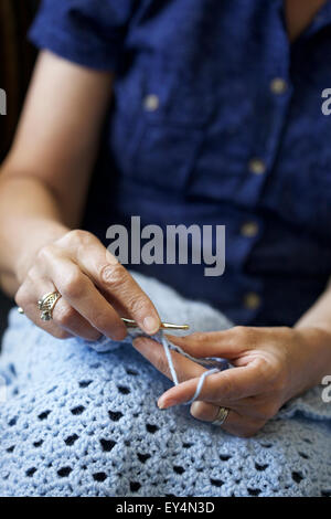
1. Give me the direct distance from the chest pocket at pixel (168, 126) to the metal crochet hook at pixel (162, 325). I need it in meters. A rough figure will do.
~0.26 m
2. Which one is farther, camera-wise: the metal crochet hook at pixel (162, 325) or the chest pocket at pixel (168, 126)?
The chest pocket
